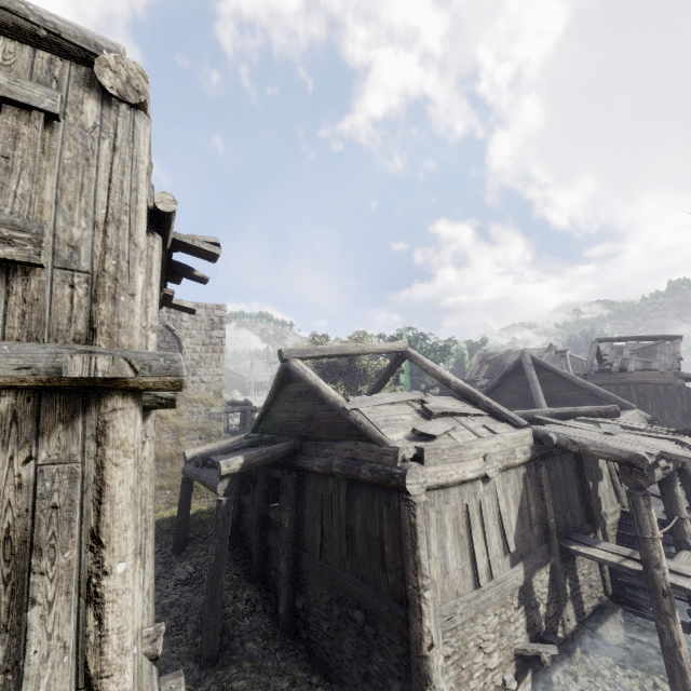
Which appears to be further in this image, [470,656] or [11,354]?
[470,656]

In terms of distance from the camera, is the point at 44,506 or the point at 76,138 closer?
the point at 44,506

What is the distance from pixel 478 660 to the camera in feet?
22.2

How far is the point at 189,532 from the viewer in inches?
543

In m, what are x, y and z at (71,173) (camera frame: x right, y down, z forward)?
(-2.12, -1.33, 2.68)

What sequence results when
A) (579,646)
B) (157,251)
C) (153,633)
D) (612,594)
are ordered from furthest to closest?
(612,594)
(579,646)
(157,251)
(153,633)

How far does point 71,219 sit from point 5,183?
0.41 metres

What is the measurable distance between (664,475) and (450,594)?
6551mm

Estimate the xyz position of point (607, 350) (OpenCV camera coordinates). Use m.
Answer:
(19.44, 0.36, 25.66)

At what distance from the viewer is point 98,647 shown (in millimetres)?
2168

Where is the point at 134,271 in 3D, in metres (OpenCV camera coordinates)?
(-1.70, -0.60, 2.79)

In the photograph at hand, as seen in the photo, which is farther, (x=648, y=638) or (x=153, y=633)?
(x=648, y=638)

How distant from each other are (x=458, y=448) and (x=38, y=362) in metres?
7.49

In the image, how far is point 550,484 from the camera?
965cm

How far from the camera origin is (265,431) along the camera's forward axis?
12797 millimetres

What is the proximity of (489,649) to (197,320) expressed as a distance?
18028 millimetres

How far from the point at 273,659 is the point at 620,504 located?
11.8 meters

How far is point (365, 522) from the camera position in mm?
7488

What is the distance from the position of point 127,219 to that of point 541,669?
37.9 ft

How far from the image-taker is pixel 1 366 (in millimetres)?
2156

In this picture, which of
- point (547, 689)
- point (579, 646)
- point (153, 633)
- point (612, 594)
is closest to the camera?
point (153, 633)

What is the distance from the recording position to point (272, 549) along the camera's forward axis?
10906 millimetres

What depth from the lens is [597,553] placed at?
338 inches
